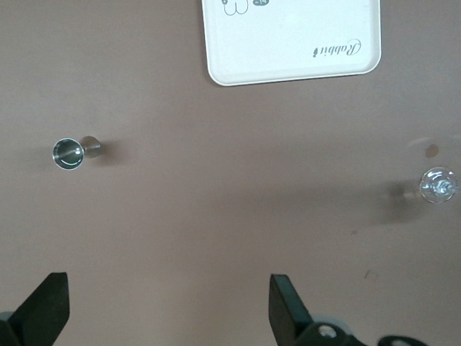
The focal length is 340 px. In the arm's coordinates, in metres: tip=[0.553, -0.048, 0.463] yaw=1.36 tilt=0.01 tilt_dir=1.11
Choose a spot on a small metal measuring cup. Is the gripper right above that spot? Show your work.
Small metal measuring cup: pixel (69, 153)
Going straight down, the gripper lands at: (181, 176)
Gap right in the image ≈ -0.167 m
Gap up in the image ≈ 0.051 m
Image right, in the arm's axes = (cos(yaw), sin(yaw)) = (cos(1.36), sin(1.36)) = (0.209, 0.978)
Image up, in the arm's axes = (-sin(yaw), cos(yaw)) = (-0.978, 0.209)
Move = gap right × image right + gap up × image up = -0.167 × (0.209, 0.978) + 0.051 × (-0.978, 0.209) = (-0.085, -0.153) m
Goal = tip + move = (0.553, -0.048) + (-0.085, -0.153) = (0.468, -0.201) m
Distance to move = √((-0.085)² + (-0.153)²) = 0.175 m
Lined up (within 0.02 m)? 0.175 ≥ 0.02, so no
